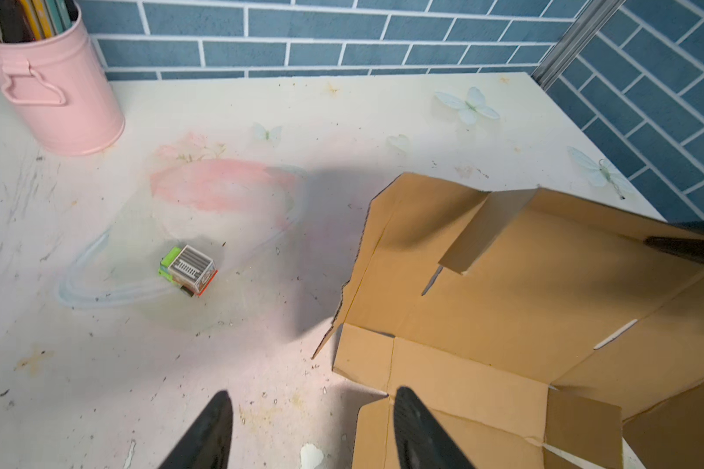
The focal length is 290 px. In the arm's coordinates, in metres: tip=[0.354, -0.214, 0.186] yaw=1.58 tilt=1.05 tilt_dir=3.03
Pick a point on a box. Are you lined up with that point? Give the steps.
Box: at (547, 330)
Going straight down, the gripper lands at: (264, 422)
Offset right in the picture ≈ 0.218 m
Offset up in the picture ≈ 0.055 m
Picture right, in the arm's axes = (cos(yaw), sin(yaw)) = (cos(1.58), sin(1.58)) = (-0.009, 1.000)
Picture up, in the arm's axes = (-sin(yaw), cos(yaw)) = (-1.000, -0.009)
Move = offset right × picture right + offset up × picture up = 0.218 × (-0.009, 1.000) + 0.055 × (-1.000, -0.009) = (-0.057, 0.218) m
Target = tip + move = (0.354, -0.214) + (-0.057, 0.218) = (0.297, 0.004) m
Distance to move = √((-0.057)² + 0.218²) = 0.225 m
Lined up (within 0.02 m)? 0.225 ≥ 0.02, so no
